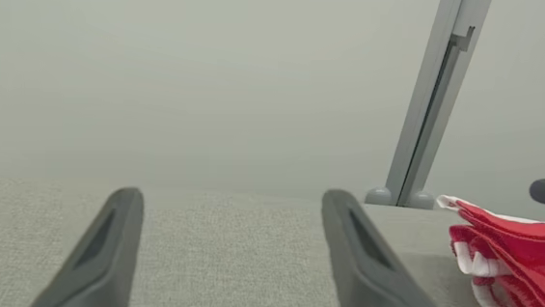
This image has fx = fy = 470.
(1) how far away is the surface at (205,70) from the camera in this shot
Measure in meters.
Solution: 0.686 m.
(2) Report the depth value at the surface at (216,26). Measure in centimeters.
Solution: 66.0 cm.
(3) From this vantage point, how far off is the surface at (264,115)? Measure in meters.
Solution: 0.720 m.
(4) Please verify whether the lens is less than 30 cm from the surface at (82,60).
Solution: No.
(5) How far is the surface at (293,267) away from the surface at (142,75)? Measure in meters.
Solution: 0.443 m.
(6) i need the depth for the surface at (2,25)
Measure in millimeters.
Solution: 641 mm.
